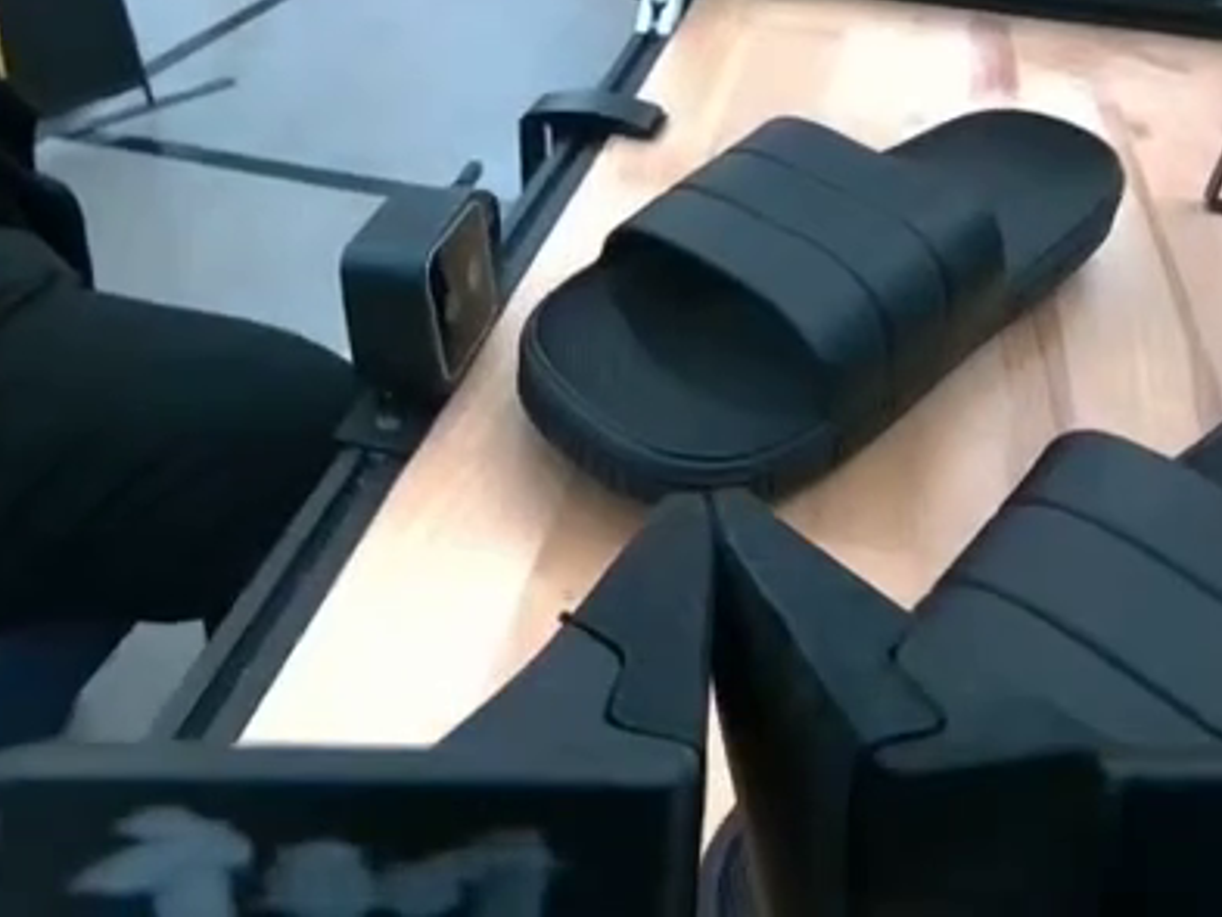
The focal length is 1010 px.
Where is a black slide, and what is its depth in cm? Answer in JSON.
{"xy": [782, 299], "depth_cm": 26.1}
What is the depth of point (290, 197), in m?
2.001
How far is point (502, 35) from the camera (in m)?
2.730
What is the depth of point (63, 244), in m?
0.736
